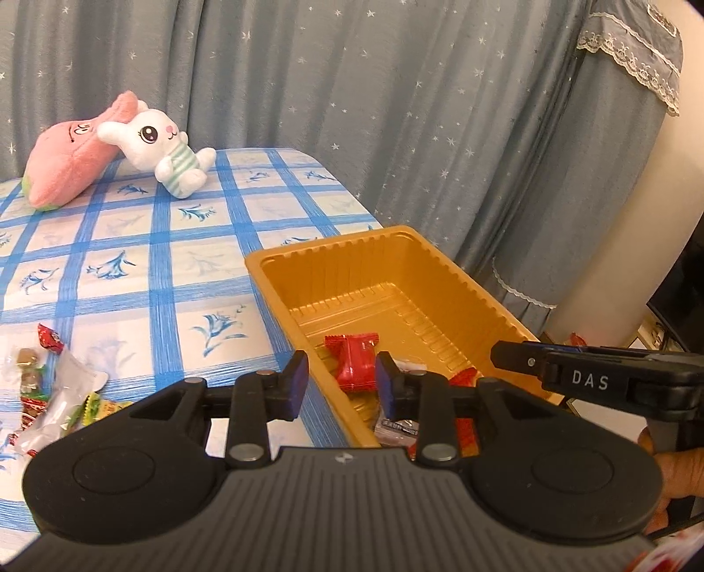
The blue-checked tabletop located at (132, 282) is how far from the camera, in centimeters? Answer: About 31.2 centimeters
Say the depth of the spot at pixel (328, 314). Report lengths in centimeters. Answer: About 34.6 centimeters
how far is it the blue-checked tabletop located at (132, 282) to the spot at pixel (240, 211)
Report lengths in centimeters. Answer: About 19.8 centimeters
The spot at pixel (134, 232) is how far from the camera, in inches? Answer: About 14.7 inches
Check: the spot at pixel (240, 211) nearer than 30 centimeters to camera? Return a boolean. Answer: False
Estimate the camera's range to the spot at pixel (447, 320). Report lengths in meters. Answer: About 0.353 meters
